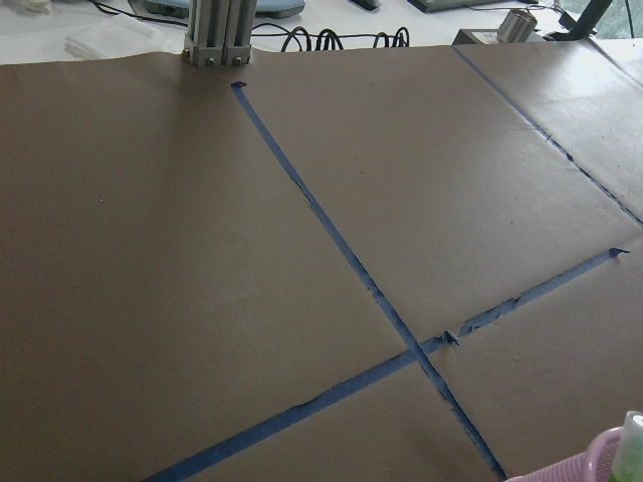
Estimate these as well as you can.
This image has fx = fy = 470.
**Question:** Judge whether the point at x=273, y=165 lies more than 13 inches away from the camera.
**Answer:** Yes.

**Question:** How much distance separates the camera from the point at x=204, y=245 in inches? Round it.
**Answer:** Its depth is about 15 inches.

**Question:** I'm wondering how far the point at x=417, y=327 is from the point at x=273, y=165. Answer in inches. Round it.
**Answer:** Approximately 8 inches.

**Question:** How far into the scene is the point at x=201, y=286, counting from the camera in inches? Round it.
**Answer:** Somewhere near 14 inches.

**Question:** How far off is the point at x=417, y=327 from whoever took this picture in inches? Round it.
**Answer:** 15 inches, roughly.

